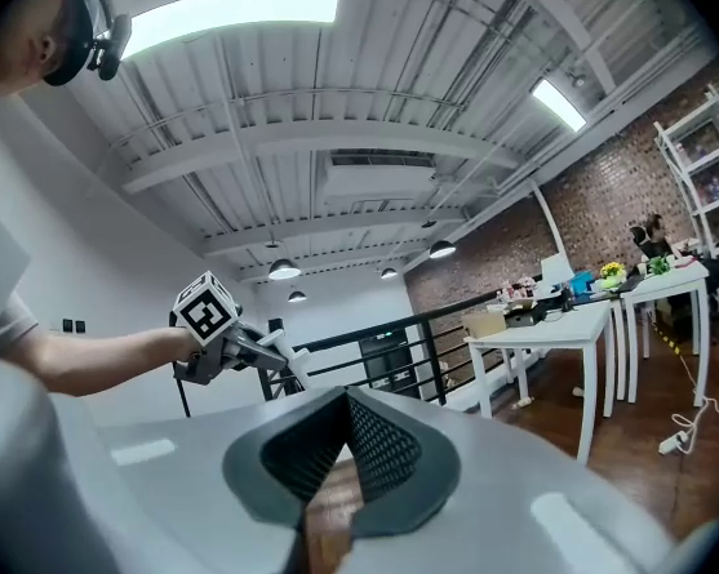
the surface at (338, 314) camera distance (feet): 18.9
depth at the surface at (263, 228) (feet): 10.3
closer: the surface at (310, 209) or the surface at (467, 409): surface at (467, 409)
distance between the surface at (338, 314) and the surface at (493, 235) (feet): 14.8
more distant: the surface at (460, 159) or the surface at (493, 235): surface at (493, 235)
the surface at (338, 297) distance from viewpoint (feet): 19.3
